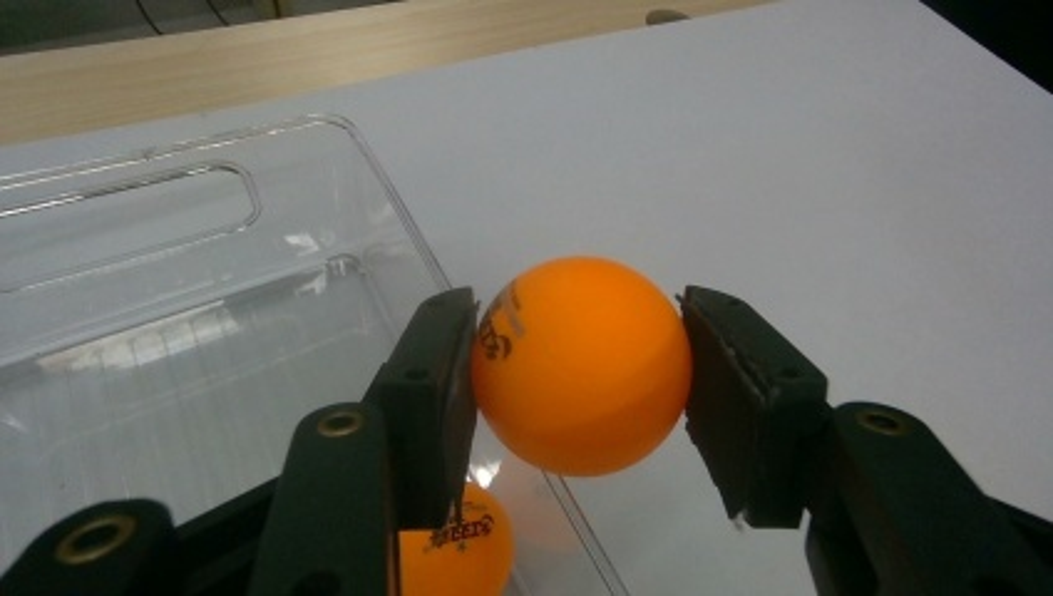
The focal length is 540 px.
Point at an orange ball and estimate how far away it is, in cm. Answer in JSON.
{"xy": [579, 348], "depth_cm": 7.2}
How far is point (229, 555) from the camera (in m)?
0.062
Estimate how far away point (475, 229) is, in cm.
26.4
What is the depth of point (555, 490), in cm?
12.9
